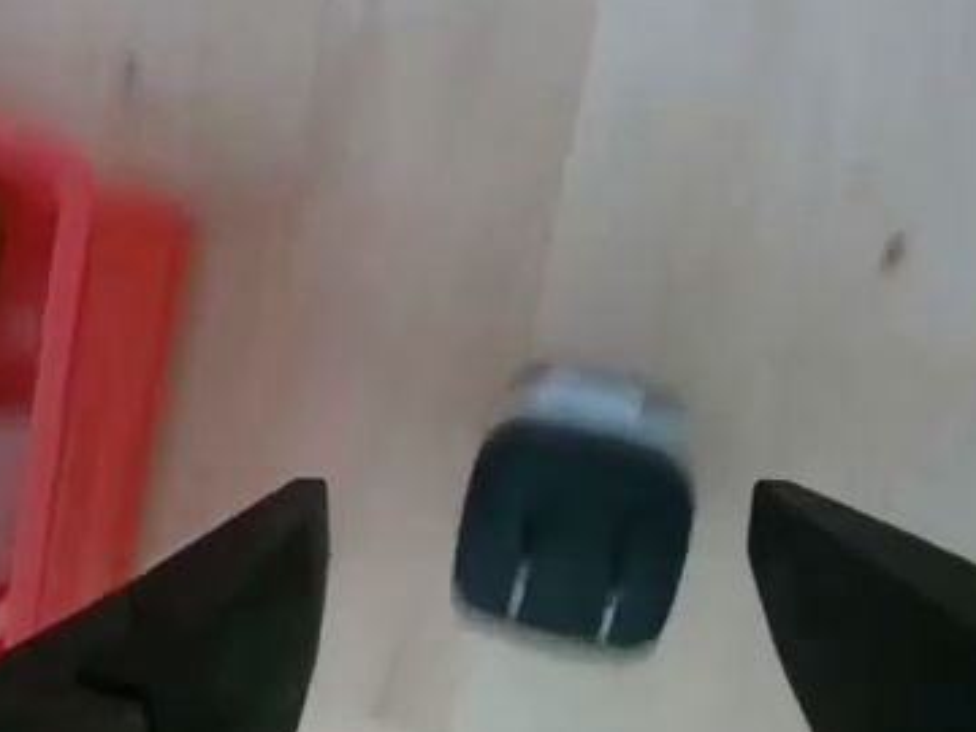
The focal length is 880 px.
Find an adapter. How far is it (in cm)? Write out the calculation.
Location: (573, 535)
Endpoints: (469, 478), (690, 533)
Size in pixels = √((690 - 469)² + (533 - 478)²) = 228 px
True size ≈ 3.1 cm
Distance from the camera = focal length × true size / size in pixels = 880 × 3.1 / 228 = 12.0 cm
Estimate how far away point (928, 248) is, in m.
0.136
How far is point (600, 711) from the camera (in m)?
0.164
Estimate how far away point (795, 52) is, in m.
0.134
